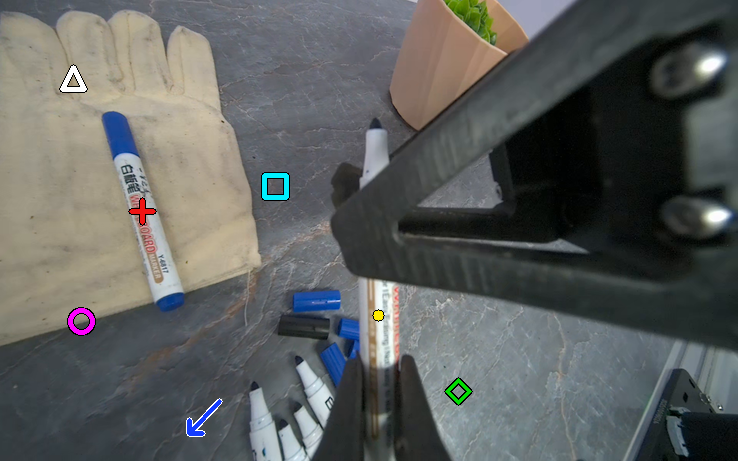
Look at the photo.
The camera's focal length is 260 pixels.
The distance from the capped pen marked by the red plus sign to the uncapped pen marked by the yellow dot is 0.17m.
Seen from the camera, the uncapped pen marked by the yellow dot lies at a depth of 0.08m.
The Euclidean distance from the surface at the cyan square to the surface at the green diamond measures 0.22m.
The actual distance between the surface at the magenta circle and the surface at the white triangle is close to 0.17m.
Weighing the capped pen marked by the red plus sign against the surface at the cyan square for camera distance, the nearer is the capped pen marked by the red plus sign.
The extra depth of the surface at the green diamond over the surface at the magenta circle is 0.07m.
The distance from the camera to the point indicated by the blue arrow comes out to 0.14m.
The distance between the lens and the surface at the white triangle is 0.19m.
